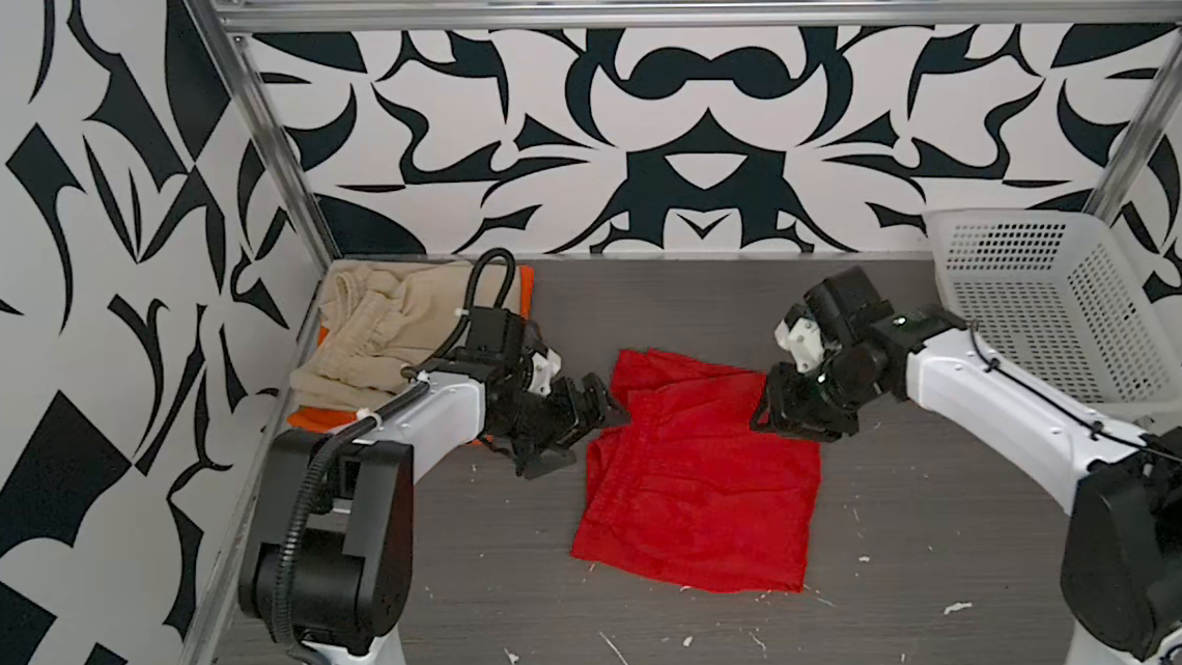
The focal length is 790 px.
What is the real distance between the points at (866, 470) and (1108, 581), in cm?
51.0
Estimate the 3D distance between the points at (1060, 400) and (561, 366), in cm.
56.7
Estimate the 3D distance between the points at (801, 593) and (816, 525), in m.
0.096
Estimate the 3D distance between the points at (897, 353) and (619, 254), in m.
0.706
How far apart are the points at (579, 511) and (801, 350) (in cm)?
33.5
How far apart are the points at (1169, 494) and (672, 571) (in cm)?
51.9
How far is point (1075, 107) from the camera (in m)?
1.094
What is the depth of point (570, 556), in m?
0.922
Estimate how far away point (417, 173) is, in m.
1.156
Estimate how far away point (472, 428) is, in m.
0.703
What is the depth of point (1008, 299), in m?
1.191
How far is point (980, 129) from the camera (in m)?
1.121
